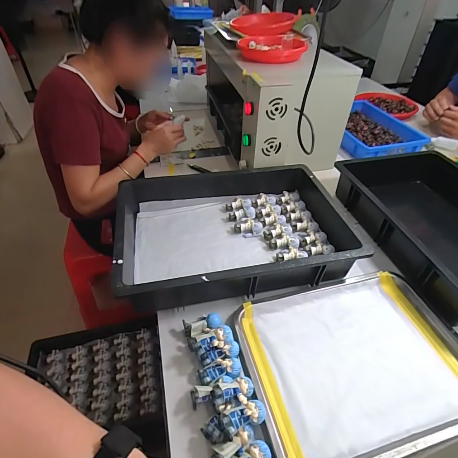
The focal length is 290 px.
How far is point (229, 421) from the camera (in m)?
0.365
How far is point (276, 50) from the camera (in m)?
0.770
